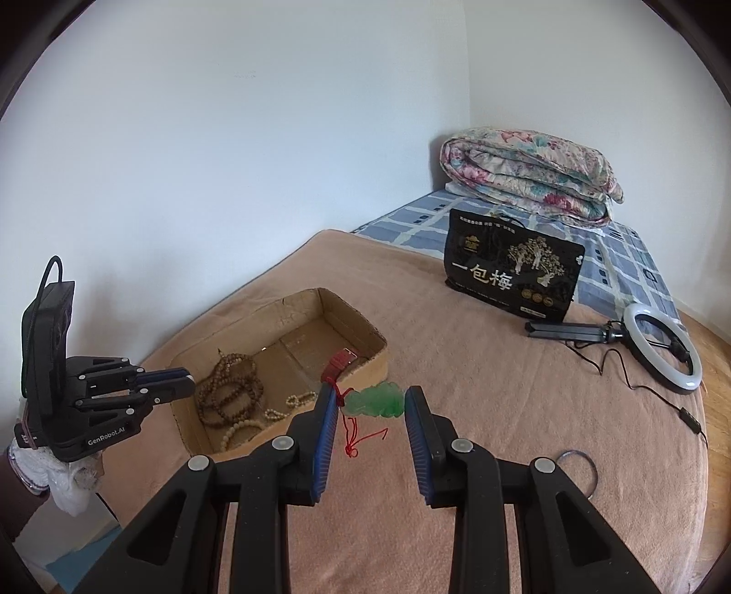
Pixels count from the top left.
Tell me the distance between the camera and the spot at pixel x=327, y=334. No need to be exact. Reply in plain English. From the lens, the spot at pixel x=327, y=334 is about 42 cm away.
Please report the distance between the lens and the spot at pixel x=395, y=351. No need to be exact. Reply in plain English. The spot at pixel x=395, y=351 appears at a camera distance of 40 cm.
From the camera's point of view, how much farther is the spot at pixel x=273, y=260 than the spot at pixel x=277, y=431? No need to be exact. Reply in plain English. Behind the spot at pixel x=277, y=431, at a greater camera distance, sits the spot at pixel x=273, y=260, by 36 cm.
I'm trying to figure out how much farther back the spot at pixel x=315, y=154 is than the spot at pixel x=171, y=127. Any idea? No need to be exact. Reply in plain English. How much farther the spot at pixel x=315, y=154 is than the spot at pixel x=171, y=127 from the camera: 28 cm.
Is the spot at pixel x=343, y=131 less than 90 cm from the camera? Yes
Length of the straight line joining the spot at pixel x=277, y=431 and the spot at pixel x=395, y=351? No need to be exact. Reply in plain English. Measured point to point, the spot at pixel x=277, y=431 and the spot at pixel x=395, y=351 are 20 cm apart.
So how far is the spot at pixel x=327, y=334 from the spot at pixel x=315, y=154? No need to be exact. Reply in plain English. The spot at pixel x=327, y=334 and the spot at pixel x=315, y=154 sit about 45 cm from each other.
